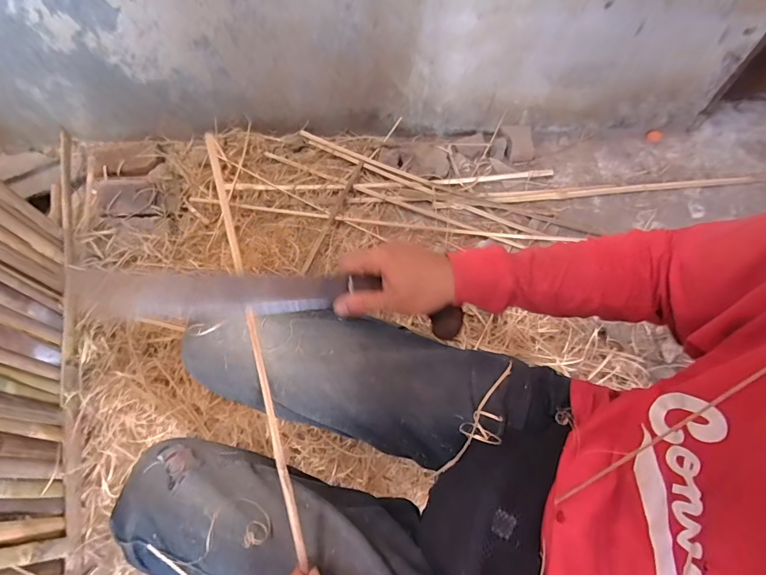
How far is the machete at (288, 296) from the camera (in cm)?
43.0
